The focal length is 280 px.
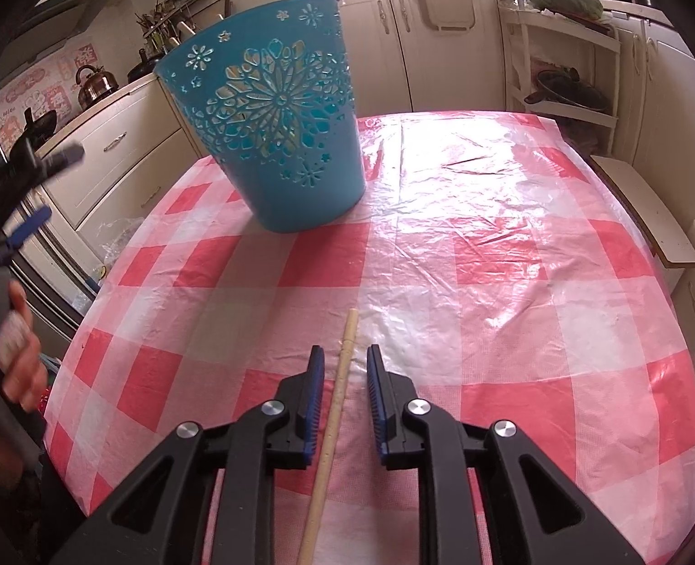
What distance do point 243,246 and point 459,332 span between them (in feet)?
0.566

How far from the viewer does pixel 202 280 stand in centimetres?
20.1

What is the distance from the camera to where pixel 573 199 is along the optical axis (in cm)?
15.9

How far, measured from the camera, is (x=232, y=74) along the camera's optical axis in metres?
0.107

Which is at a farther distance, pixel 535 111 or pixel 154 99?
pixel 154 99

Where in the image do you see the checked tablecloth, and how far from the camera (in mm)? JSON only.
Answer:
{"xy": [506, 264], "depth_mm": 142}

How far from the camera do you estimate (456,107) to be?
2.762 feet

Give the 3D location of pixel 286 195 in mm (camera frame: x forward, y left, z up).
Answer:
(180, 41, 59)

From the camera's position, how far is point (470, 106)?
2.685 feet

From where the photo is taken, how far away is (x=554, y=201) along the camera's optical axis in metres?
0.163

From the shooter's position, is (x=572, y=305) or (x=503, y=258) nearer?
(x=572, y=305)

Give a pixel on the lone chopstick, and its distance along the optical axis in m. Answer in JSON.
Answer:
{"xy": [336, 419], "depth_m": 0.113}

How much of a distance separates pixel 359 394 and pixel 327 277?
0.077m

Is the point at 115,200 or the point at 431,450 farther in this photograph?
the point at 115,200

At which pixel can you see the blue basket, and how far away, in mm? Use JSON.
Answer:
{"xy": [274, 132], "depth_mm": 142}

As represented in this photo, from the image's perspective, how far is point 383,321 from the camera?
0.142 metres

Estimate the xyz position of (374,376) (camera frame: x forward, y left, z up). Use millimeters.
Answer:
(101, -10, -35)

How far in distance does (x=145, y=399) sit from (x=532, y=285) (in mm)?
249

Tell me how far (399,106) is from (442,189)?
93.4 cm

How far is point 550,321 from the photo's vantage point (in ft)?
0.370
